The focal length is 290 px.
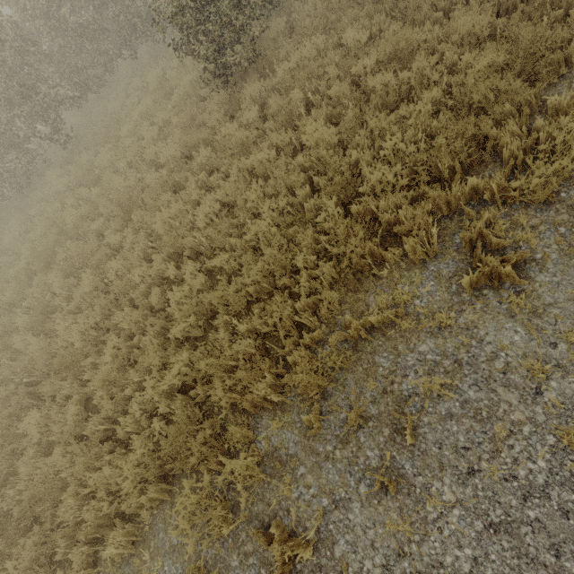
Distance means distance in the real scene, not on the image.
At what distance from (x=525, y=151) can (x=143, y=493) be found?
7063 mm

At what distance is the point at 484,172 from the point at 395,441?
12.3 ft

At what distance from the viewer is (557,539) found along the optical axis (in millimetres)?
2311

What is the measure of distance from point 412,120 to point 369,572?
5.73 metres

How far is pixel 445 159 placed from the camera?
3.93m

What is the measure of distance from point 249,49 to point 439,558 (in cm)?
1033

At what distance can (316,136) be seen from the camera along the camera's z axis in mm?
5270

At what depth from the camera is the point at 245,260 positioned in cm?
514

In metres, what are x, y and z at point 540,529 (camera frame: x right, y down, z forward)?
(2.09, 2.00, 2.37)

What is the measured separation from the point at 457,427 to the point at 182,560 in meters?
3.60

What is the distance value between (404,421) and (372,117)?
191 inches

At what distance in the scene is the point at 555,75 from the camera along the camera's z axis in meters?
4.16

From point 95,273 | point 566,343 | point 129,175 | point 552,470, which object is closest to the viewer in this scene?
point 552,470

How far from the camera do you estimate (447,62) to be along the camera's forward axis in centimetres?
511

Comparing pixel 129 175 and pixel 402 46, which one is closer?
pixel 402 46

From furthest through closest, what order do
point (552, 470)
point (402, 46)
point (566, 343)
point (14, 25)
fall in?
point (14, 25) > point (402, 46) > point (566, 343) > point (552, 470)

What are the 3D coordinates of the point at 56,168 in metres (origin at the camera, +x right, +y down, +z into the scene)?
(-9.07, -4.68, 11.31)

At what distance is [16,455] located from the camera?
224 inches

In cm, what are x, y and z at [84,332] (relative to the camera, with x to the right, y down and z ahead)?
(-419, 94, 595)

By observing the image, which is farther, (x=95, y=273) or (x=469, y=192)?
(x=95, y=273)

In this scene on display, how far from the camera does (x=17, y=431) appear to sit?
5.45m

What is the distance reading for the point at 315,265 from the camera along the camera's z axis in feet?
15.2

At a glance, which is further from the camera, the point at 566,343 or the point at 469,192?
the point at 469,192
